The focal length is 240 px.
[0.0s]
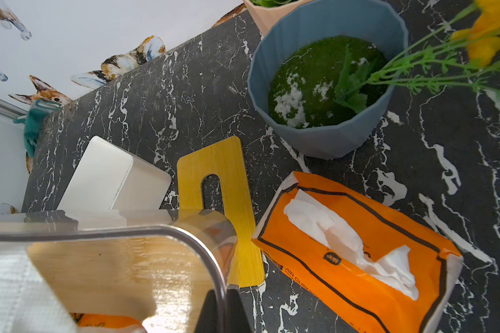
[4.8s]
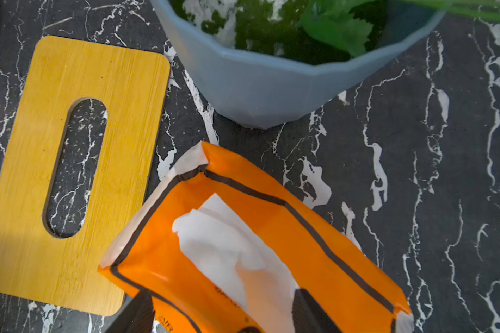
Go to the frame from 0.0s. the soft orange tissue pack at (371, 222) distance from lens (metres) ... 0.206
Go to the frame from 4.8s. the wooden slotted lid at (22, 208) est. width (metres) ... 0.127
